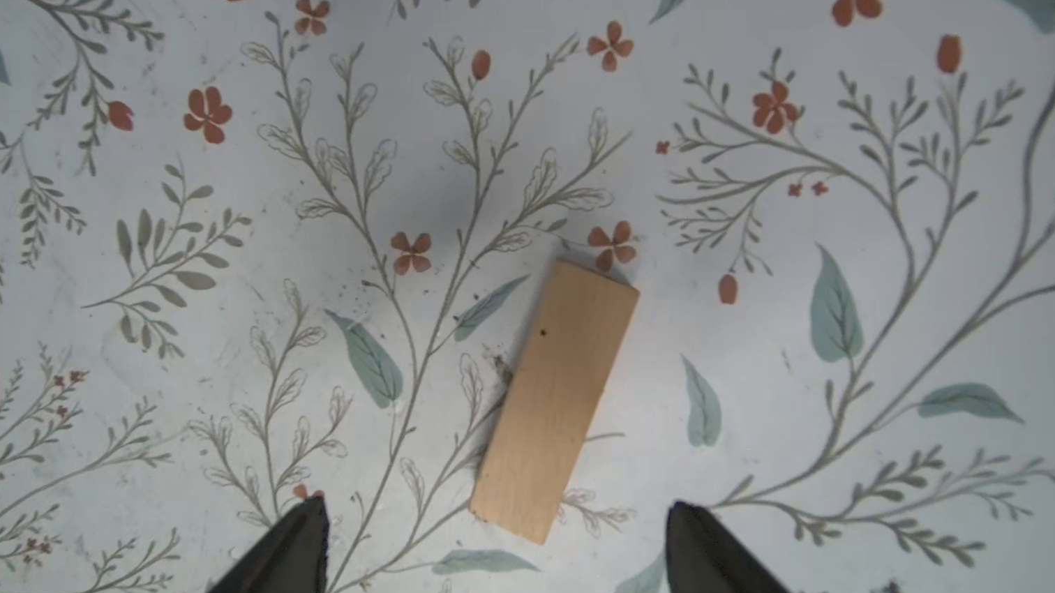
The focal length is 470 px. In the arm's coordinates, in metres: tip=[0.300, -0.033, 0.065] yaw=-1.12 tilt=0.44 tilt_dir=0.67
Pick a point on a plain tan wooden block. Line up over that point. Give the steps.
Plain tan wooden block: at (585, 311)
Spot straight below the gripper: (520, 447)
Gap right in the picture ≈ 0.018 m
Gap up in the picture ≈ 0.038 m
Picture right, in the arm's axes = (cos(yaw), sin(yaw)) = (cos(-1.12), sin(-1.12)) = (0.436, -0.900)
Picture up, in the arm's axes = (-sin(yaw), cos(yaw)) = (0.900, 0.436)
Move = gap right × picture right + gap up × picture up = 0.018 × (0.436, -0.900) + 0.038 × (0.900, 0.436) = (0.042, 0.000) m
New position = tip + move = (0.300, -0.033) + (0.042, 0.000) = (0.342, -0.033) m
Distance to move = √(0.042² + 0.000²) = 0.042 m
Lined up to begin with (within 0.02 m)? 0.042 ≥ 0.02, so no
